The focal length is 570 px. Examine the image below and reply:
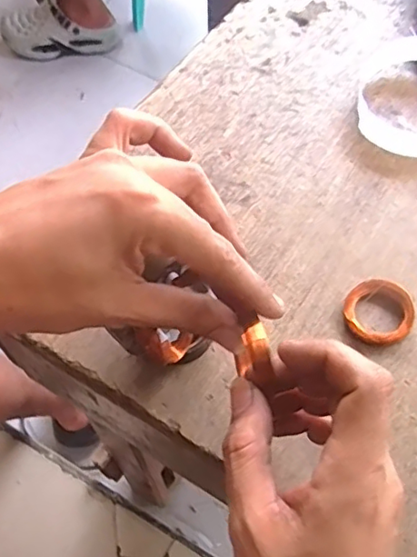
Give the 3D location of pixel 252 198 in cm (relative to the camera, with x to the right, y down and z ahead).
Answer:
(3.2, -5.8, 42.1)

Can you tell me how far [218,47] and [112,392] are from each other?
1.034ft

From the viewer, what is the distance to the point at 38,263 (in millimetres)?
225

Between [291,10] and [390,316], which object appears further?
[291,10]

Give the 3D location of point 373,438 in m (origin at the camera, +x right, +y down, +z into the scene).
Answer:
(0.065, 0.063, 0.217)

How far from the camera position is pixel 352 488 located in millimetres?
213

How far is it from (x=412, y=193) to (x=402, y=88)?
4.35 inches

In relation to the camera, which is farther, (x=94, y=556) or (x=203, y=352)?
(x=94, y=556)

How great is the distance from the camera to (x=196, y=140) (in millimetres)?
448

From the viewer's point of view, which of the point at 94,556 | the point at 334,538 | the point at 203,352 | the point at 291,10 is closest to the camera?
the point at 334,538

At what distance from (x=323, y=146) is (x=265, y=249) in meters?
0.106

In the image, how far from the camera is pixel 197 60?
1.608ft

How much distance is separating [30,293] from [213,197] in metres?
0.104

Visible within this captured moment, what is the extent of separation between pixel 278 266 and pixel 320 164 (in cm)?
9.8

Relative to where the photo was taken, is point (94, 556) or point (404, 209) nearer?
point (404, 209)

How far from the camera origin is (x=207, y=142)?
44.6 cm

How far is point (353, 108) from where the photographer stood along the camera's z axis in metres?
0.462

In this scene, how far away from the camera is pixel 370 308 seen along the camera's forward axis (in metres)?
0.368

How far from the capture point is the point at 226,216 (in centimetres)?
29.2

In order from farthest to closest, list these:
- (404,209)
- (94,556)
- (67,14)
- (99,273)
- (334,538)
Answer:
(67,14) > (94,556) > (404,209) > (99,273) > (334,538)

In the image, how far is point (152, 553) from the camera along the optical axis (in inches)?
29.14

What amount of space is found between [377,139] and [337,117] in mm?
37

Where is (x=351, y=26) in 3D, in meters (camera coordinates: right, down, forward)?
(0.127, -0.223, 0.513)
